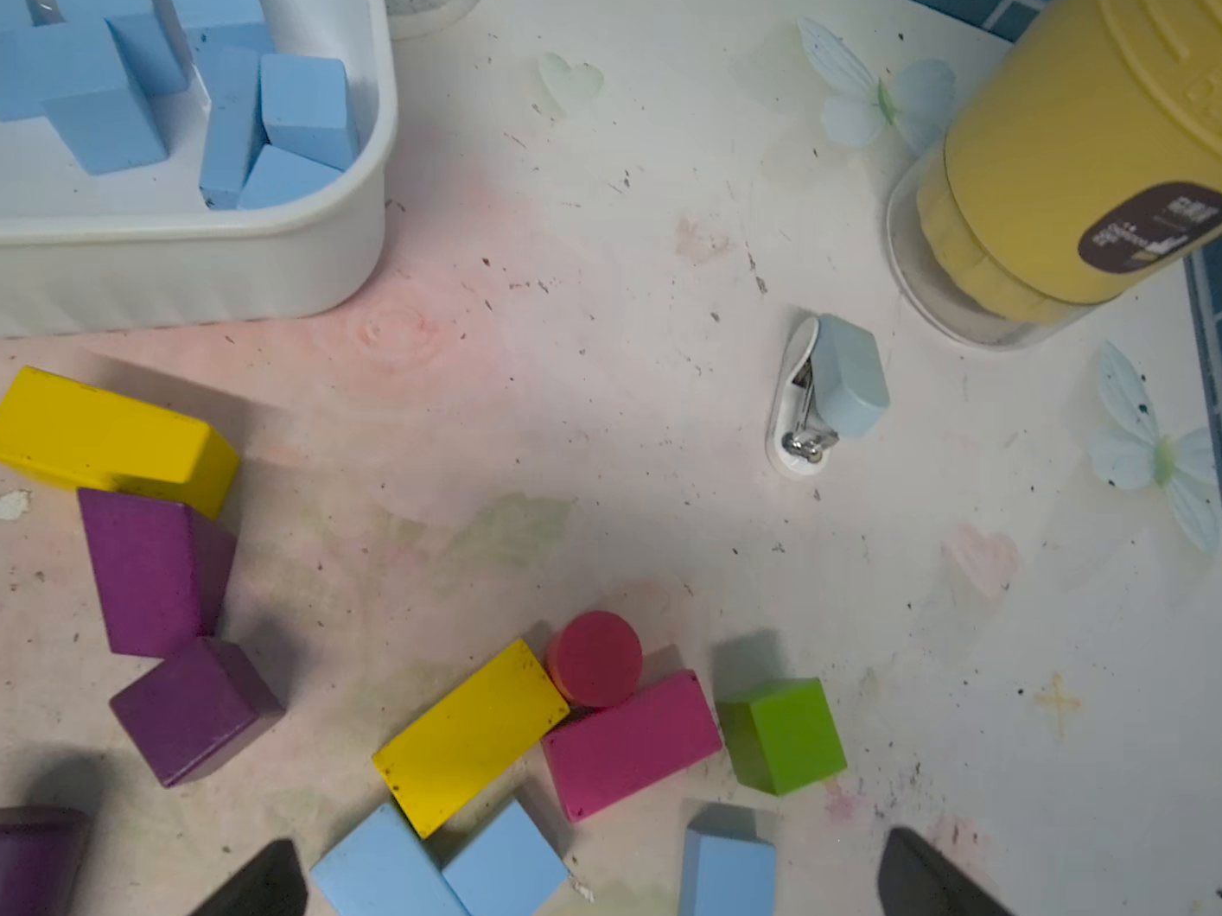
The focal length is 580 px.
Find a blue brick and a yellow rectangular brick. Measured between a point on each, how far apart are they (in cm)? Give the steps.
Blue brick: at (504, 874), depth: about 18.7 cm
Yellow rectangular brick: at (493, 719), depth: about 19.8 cm
Gap across the image: about 4.3 cm
Depth gap = 19.8 - 18.7 = 1.1 cm
Straight-line distance = sqrt(gap across the image^2 + depth gap^2) = sqrt(4.3^2 + 1.1^2) = 4.4 cm
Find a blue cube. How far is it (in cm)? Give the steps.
Location: (302, 100)
Edges: (263, 112), (351, 112)
Apparent span = 351 - 263 = 88 px
Actual span: about 3.2 cm
Depth = focal length * actual span / apparent span = 580 * 3.2 / 88 = 21.1 cm
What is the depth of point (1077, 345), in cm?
32.8
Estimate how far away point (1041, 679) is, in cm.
27.0
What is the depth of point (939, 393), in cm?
29.8
